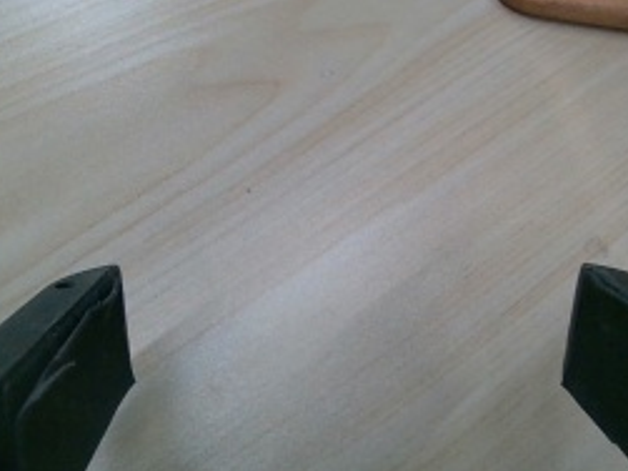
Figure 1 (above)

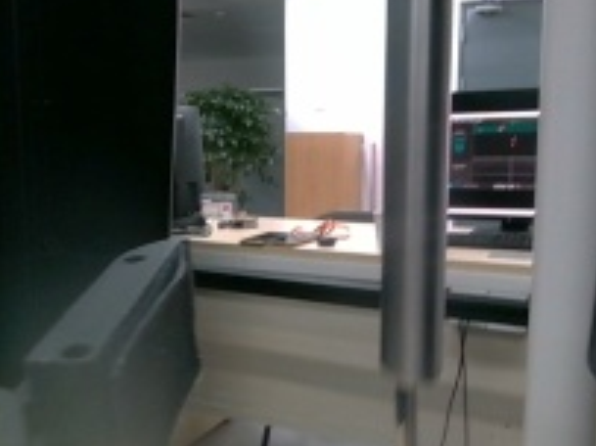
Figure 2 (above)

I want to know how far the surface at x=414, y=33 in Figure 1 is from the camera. about 168 mm
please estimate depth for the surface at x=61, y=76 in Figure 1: about 147 mm
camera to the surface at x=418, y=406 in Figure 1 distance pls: about 117 mm
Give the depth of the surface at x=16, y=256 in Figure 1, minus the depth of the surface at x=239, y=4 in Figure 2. -5157 mm
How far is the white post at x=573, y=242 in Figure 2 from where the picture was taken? about 155 mm
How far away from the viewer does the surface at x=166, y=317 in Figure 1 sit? about 120 mm
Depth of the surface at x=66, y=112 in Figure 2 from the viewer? about 1493 mm
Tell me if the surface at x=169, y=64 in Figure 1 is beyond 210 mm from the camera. no
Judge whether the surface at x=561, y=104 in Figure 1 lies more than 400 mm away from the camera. no
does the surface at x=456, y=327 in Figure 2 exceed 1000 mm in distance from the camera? yes
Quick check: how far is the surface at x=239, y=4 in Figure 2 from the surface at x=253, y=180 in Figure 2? about 1454 mm
